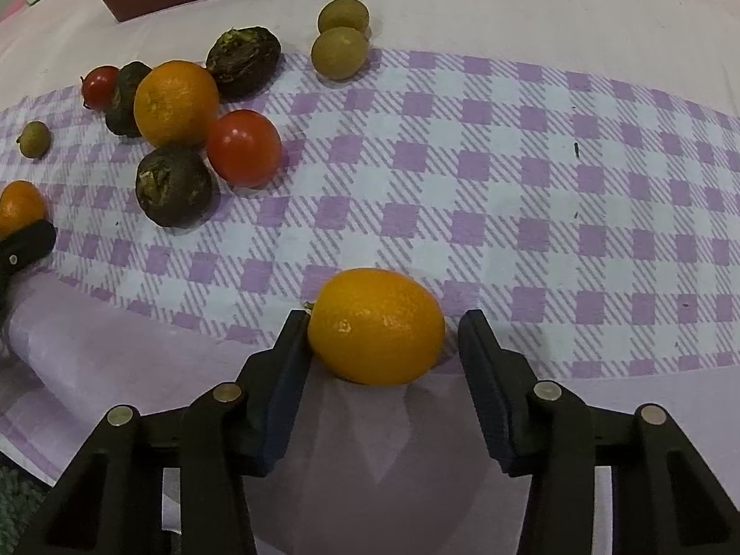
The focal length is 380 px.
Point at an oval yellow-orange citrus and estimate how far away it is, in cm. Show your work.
Position in the image: (375, 325)
Endpoints: (312, 313), (443, 342)
Span in the image = sqrt((443 - 312)**2 + (342 - 313)**2) = 134 px
Actual span ~ 3.9 cm
Distance = focal length * actual span / span in the image = 380 * 3.9 / 134 = 11.1 cm
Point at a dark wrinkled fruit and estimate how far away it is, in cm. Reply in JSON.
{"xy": [242, 61], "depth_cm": 15.2}
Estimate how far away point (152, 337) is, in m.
0.128
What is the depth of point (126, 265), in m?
0.145
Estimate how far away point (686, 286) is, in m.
0.122
